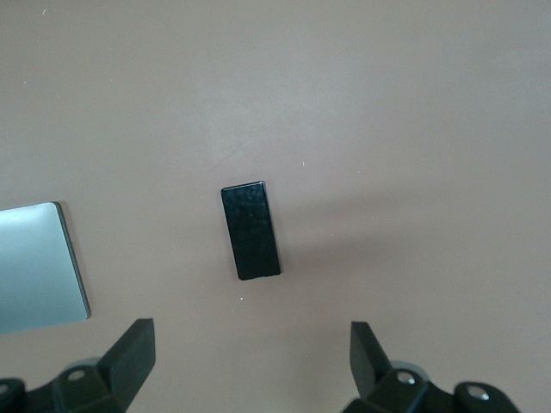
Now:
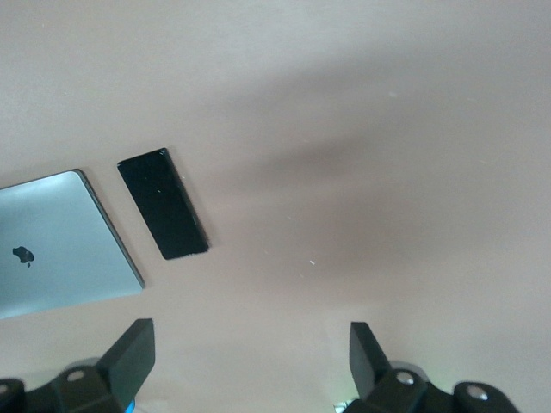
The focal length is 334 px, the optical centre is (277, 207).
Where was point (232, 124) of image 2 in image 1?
[186, 177]
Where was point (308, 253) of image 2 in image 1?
[239, 291]
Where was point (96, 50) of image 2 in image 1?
[93, 116]
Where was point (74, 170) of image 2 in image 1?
[52, 202]
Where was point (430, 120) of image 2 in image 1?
[333, 184]
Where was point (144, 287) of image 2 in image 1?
[89, 316]
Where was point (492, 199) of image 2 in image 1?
[385, 250]
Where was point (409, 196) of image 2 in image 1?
[321, 244]
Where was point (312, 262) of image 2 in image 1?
[242, 300]
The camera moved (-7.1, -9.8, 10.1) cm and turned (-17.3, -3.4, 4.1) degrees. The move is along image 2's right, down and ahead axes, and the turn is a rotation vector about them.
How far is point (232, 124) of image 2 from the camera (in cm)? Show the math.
Same point in image 1: (186, 177)
Lens distortion: small
Without the rotation = (186, 177) rotated by (17.3, 3.4, -4.1) degrees = (195, 77)
Disparity in y = 77 − 124 = -47 px
Pixels from centre = 77 − 207 = -130 px
Depth = (focal length × move down − pixels from centre × move ahead) / disparity = (334 × (-9.8) − (-130) × 10.1) / (-47) = (-3273.2 − (-1313)) / (-47) = -1960.2 / (-47) = 41.7 cm
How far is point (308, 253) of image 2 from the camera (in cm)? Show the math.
Same point in image 1: (239, 291)
Lens distortion: small
Without the rotation = (239, 291) rotated by (17.3, 3.4, -4.1) degrees = (262, 190)
Disparity in y = 190 − 253 = -63 px
Pixels from centre = 190 − 207 = -17 px
Depth = (focal length × move down − pixels from centre × move ahead) / disparity = (334 × (-9.8) − (-17) × 10.1) / (-63) = (-3273.2 − (-171.7)) / (-63) = -3101.5 / (-63) = 49.2 cm
